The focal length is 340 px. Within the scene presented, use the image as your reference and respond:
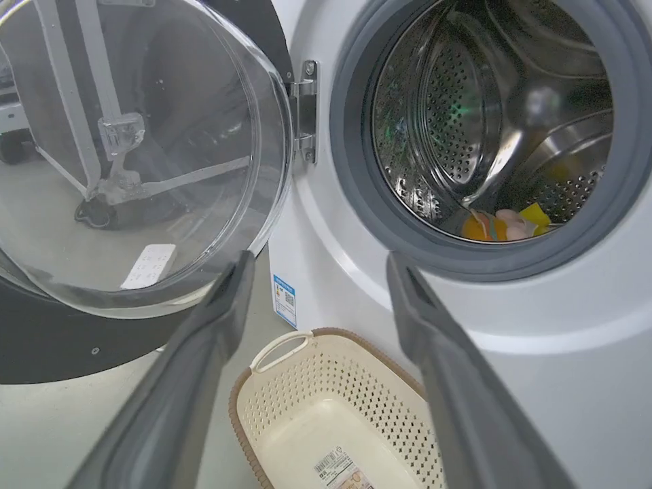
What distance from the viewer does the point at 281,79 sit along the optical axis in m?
0.417

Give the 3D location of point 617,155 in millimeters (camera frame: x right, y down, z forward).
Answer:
(233, -72, 267)

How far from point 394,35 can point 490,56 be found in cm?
34.1

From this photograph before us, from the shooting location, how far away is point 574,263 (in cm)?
32.2

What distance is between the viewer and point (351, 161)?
471mm

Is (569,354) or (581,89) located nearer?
(569,354)

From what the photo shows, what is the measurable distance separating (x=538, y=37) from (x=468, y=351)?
2.224ft

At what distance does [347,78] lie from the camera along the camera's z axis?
416 millimetres

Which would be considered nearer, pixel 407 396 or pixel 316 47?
pixel 316 47

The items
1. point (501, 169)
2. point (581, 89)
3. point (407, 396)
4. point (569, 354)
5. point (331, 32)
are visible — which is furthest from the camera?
point (501, 169)

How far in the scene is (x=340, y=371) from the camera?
23.30 inches

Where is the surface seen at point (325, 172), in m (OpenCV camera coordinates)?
(-0.001, -0.110, 0.508)

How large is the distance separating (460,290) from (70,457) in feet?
2.177

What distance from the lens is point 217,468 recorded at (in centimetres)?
51.0

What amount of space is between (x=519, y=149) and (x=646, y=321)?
1.509 feet

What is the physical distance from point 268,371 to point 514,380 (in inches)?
13.24

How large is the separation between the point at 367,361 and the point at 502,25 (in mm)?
628

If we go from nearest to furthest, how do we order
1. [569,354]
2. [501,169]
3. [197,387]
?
[197,387]
[569,354]
[501,169]

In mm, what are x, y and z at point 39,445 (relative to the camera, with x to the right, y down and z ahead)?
(-487, 344, 520)

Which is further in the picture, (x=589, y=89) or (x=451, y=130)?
(x=451, y=130)

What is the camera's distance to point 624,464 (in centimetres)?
33.3

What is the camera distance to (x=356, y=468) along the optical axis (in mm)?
520

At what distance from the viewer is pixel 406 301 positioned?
8.8cm
